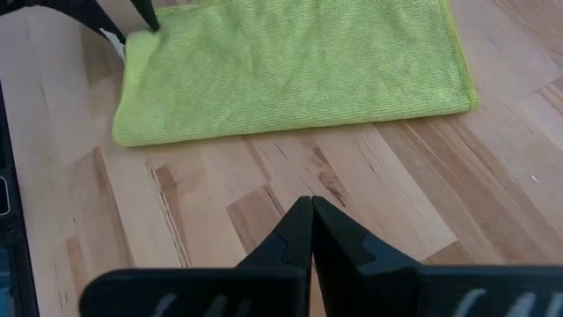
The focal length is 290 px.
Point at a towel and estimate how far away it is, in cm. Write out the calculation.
Position in the image: (290, 75)
Opposite edges: (124, 77), (459, 43)
Size in the image = sqrt((459 - 124)**2 + (77 - 43)**2) = 337 px
Real size ~ 29.9 cm
Distance = focal length * real size / size in the image = 290 * 29.9 / 337 = 25.7 cm
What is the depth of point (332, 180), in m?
0.21
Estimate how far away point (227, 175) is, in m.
0.23
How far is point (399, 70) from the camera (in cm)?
22.5
